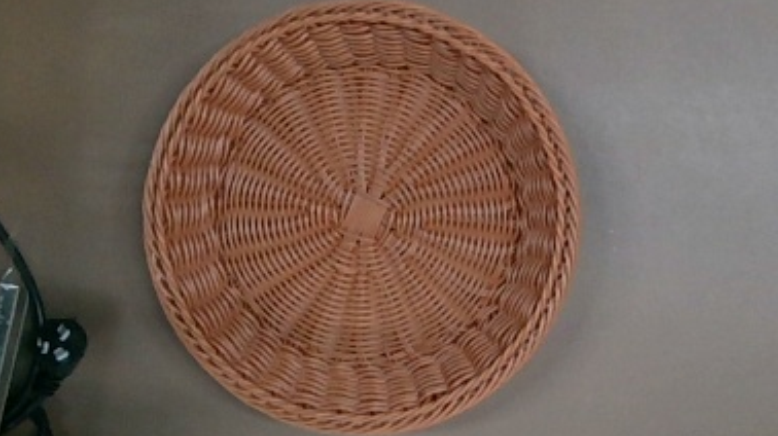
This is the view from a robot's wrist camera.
How far is the basket at (363, 223) from me, looking through this camera in cm? Answer in JSON. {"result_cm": 57.2}
Does the basket at (363, 223) have a width larger than 20 cm? Answer in JSON. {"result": true}
